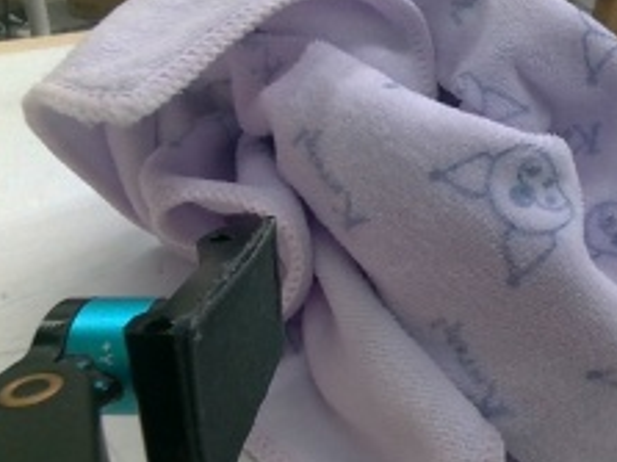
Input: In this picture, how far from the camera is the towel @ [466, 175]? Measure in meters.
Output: 0.128 m
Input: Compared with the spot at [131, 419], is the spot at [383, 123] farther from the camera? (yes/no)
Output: no
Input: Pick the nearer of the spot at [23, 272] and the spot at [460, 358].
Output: the spot at [460, 358]
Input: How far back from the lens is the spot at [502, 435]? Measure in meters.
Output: 0.138 m
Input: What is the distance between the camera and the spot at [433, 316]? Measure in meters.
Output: 0.138 m
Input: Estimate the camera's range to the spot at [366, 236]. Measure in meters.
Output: 0.140 m
